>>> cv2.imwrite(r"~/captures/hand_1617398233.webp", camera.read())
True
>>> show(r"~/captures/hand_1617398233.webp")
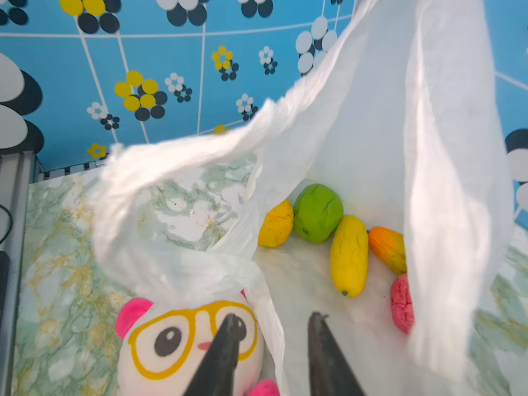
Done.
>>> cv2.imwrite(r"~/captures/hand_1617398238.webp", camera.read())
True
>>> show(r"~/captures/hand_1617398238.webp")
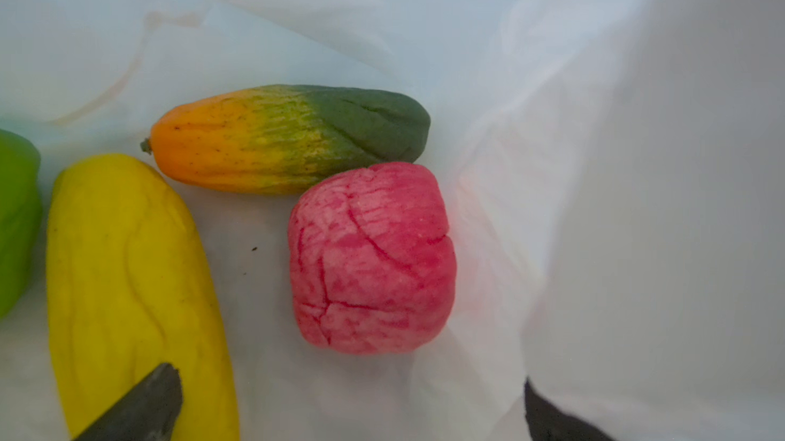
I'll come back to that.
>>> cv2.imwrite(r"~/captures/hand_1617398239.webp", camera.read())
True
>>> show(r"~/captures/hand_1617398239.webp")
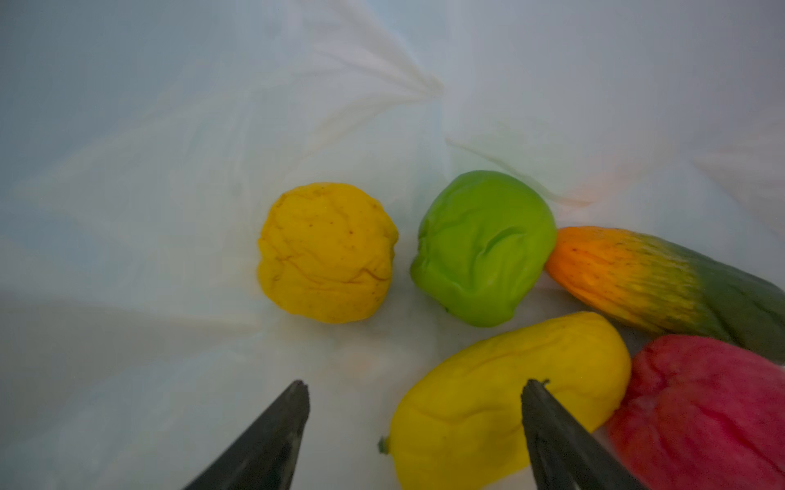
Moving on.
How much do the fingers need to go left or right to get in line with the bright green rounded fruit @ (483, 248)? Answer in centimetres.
right 3.3

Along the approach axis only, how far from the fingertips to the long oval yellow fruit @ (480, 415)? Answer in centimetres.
0.6

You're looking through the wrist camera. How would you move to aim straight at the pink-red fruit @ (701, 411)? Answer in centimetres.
right 10.4; down 0.9

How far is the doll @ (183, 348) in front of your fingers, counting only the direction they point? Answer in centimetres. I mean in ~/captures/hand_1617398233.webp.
7.1

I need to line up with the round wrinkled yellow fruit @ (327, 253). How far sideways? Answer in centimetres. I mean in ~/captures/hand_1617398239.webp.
left 3.7

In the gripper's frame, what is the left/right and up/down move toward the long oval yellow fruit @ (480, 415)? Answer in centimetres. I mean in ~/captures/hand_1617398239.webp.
right 2.8; down 2.2

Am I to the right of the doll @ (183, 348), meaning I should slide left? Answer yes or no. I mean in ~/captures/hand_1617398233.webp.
Yes.

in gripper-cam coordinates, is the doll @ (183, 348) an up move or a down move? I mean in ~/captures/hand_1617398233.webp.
down

